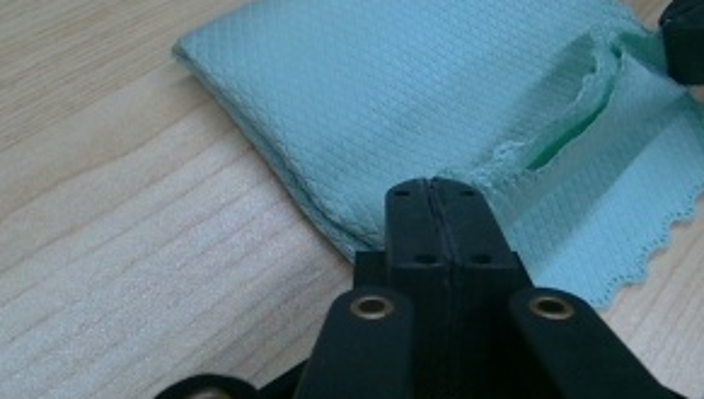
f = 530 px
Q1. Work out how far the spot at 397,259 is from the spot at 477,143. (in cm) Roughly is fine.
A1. Roughly 6 cm in a straight line.

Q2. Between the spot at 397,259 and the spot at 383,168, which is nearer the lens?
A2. The spot at 397,259, it seems.

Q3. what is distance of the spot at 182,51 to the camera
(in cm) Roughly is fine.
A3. Maybe 15 cm.

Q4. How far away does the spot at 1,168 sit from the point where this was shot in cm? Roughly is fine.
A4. Close to 13 cm.

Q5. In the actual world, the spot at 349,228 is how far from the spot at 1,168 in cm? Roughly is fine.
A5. About 9 cm apart.

